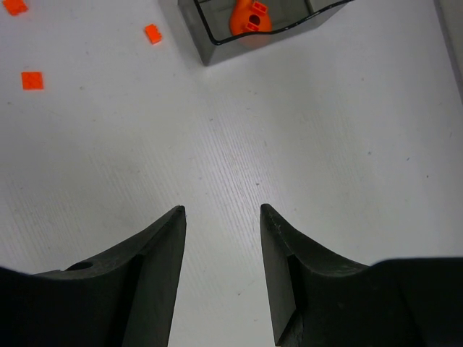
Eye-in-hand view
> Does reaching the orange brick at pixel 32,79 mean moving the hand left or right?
left
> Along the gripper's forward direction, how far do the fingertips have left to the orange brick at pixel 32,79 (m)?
0.158 meters
